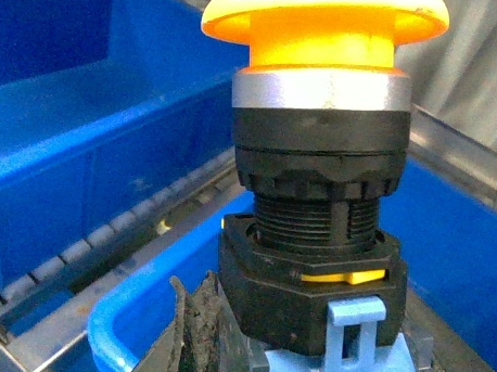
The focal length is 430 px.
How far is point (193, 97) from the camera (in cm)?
51.2
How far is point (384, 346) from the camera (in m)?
0.076
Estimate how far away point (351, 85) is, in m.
0.065
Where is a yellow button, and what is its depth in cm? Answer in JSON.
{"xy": [311, 17], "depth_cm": 6.6}
